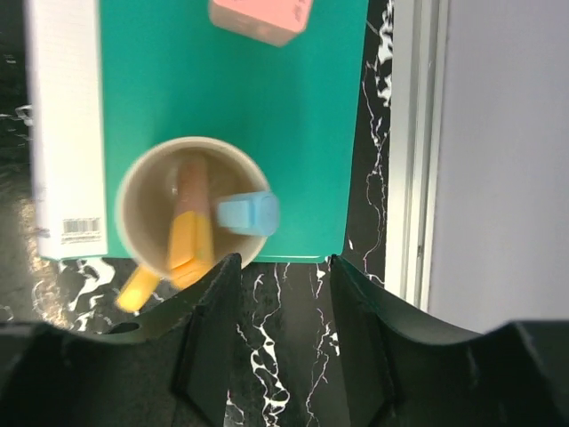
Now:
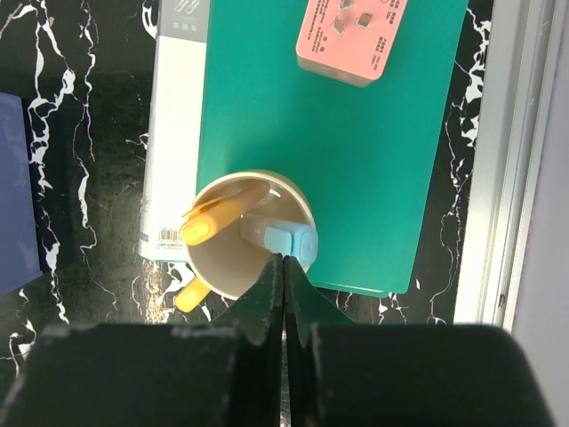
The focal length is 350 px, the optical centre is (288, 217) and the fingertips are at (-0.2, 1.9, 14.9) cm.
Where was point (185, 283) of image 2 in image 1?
[105, 280]
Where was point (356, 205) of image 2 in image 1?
[285, 172]
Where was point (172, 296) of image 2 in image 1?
[88, 298]
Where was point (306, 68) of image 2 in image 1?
[218, 24]
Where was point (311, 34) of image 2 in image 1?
out of view
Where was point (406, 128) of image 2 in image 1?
[328, 89]
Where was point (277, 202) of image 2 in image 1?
[218, 174]
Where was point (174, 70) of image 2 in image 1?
[57, 25]
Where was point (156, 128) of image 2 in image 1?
[42, 98]
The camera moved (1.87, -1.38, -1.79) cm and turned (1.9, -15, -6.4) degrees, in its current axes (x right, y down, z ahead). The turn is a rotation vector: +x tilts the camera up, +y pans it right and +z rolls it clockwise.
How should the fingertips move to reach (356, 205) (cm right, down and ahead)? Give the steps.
Same point in image 1: (285, 172)
Lens distortion: small
Without the rotation = (285, 172) rotated by (-1.9, 15, 6.4) degrees = (383, 188)
Disparity in x = 383 − 356 = 27 px
Pixels from centre = 383 − 288 = 95 px
Depth = (focal length × move right − pixels from centre × move ahead) ÷ disparity = (350 × 1.87 − 95 × (-1.79)) ÷ 27 = (654.5 − (-170.05)) ÷ 27 = 824.55 ÷ 27 = 30.5 cm
Right of the camera = (x − centre x) × depth ÷ focal length = (356 − 288) × 30.5 ÷ 350 = 5.9 cm
Down from the camera = (y − centre y) × depth ÷ focal length = (205 − 217) × 30.5 ÷ 350 = -1.0 cm
From the fingertips = (right, down, depth) − fingertips = (5.9, -1.0, 30.5) − (-0.2, 1.9, 14.9) = (6.1, -2.9, 15.6) cm
Between the fingers? no
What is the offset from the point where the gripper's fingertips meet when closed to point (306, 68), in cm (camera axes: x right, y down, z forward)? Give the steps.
Same point in image 1: (218, 24)
Lens distortion: small
Without the rotation = (218, 24) rotated by (-1.9, 15, 6.4) degrees = (331, 39)
Disparity in y = 39 − 68 = -29 px
Pixels from centre = 39 − 217 = -178 px
Depth = (focal length × move down − pixels from centre × move ahead) ÷ disparity = (350 × (-1.38) − (-178) × (-1.79)) ÷ (-29) = (-483 − 318.62) ÷ (-29) = -801.62 ÷ (-29) = 27.6 cm
Right of the camera = (x − centre x) × depth ÷ focal length = (306 − 288) × 27.6 ÷ 350 = 1.4 cm
Down from the camera = (y − centre y) × depth ÷ focal length = (68 − 217) × 27.6 ÷ 350 = -11.7 cm
From the fingertips = (right, down, depth) − fingertips = (1.4, -11.7, 27.6) − (-0.2, 1.9, 14.9) = (1.6, -13.6, 12.7) cm
Between the fingers? no
